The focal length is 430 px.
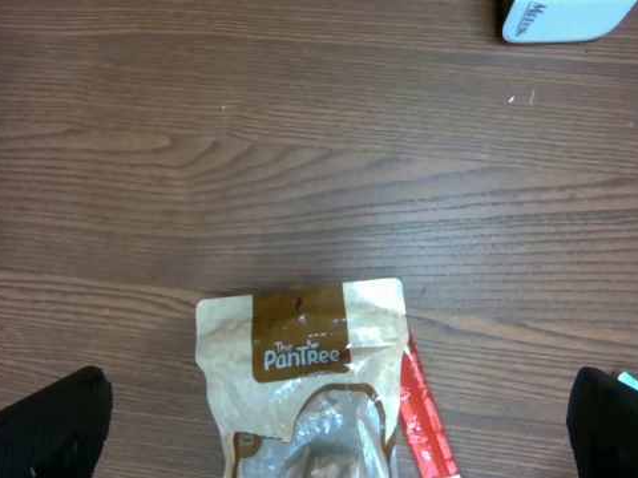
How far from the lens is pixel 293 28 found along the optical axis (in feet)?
1.19

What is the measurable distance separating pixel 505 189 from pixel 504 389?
0.511 feet

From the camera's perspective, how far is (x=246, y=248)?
0.35 meters

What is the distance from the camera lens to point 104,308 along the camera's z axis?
34.7 centimetres

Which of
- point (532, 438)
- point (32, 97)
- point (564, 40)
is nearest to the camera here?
point (532, 438)

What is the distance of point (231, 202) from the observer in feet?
1.15

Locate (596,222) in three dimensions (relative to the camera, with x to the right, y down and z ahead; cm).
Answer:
(21.9, -1.3, 33.1)

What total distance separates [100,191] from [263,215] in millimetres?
137

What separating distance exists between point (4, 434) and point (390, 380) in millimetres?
279

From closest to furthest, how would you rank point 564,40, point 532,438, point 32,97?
point 532,438
point 564,40
point 32,97

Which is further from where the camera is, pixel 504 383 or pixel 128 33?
pixel 128 33

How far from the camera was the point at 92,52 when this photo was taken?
372 millimetres

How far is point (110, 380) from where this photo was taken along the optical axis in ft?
1.12

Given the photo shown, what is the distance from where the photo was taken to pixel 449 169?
34.3 cm

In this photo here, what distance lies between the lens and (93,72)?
37.0cm

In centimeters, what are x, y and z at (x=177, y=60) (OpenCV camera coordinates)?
(-11.9, -15.1, 36.7)

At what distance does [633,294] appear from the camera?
324 mm

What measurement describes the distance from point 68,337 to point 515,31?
42.8cm

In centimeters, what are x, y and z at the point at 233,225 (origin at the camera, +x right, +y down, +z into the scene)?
(-6.8, -1.1, 34.9)

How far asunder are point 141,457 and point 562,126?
42.3cm

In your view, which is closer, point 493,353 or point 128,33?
point 493,353

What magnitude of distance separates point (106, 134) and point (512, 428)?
1.309 ft
